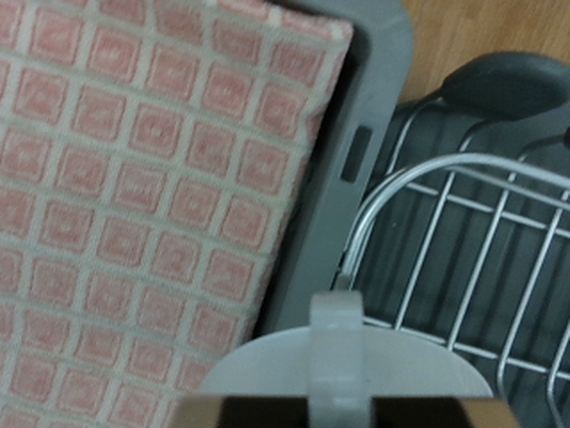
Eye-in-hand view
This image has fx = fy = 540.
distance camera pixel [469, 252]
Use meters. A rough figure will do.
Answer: 0.31 m from the camera.
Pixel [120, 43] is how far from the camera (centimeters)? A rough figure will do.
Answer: Approximately 21 cm.
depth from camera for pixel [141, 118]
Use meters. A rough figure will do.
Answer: Roughly 0.21 m from the viewpoint.
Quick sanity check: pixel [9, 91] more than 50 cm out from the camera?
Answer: No
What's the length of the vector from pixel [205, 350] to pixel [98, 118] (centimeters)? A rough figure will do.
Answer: Somewhere around 10 cm.
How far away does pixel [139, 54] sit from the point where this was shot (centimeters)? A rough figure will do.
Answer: 21 cm or so.
